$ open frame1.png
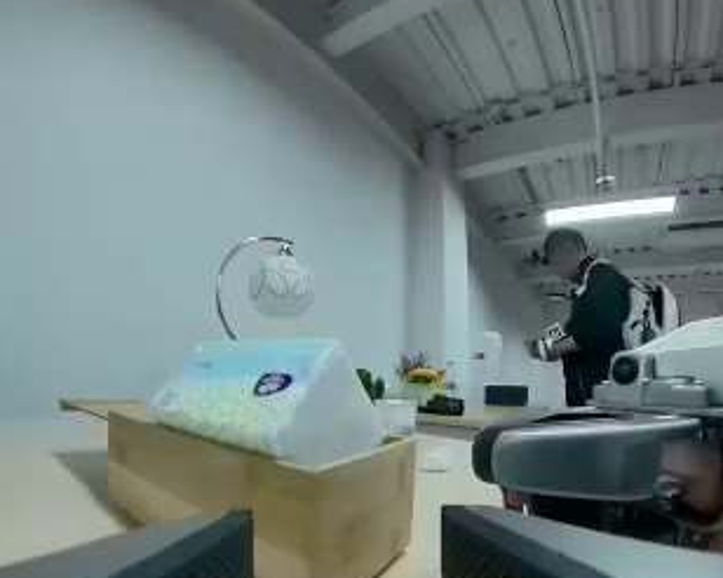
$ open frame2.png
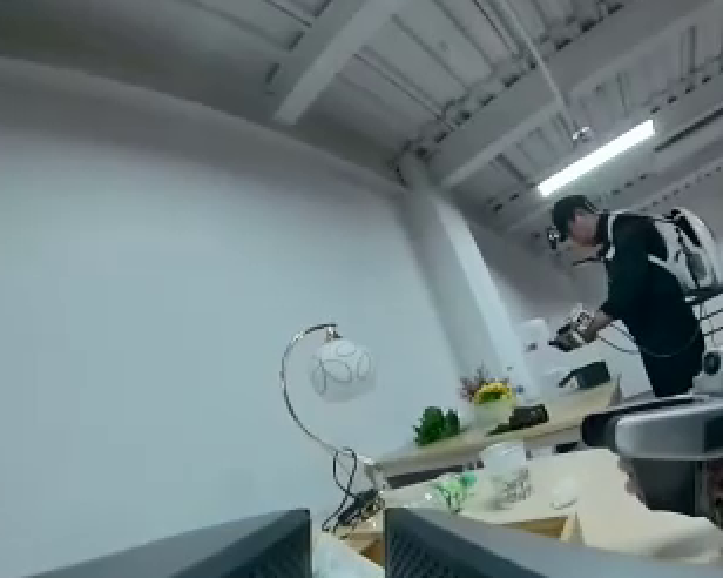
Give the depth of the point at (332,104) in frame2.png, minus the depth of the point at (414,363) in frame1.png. 0.44 meters
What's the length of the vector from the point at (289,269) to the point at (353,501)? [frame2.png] ~1.25 meters
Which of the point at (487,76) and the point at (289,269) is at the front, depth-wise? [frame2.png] the point at (289,269)
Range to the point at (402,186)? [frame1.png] ~2.61 meters
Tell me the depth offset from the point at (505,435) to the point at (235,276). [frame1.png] ~1.25 meters
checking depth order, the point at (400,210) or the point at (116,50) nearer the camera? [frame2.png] the point at (116,50)
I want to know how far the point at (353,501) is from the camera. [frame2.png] ~0.55 meters
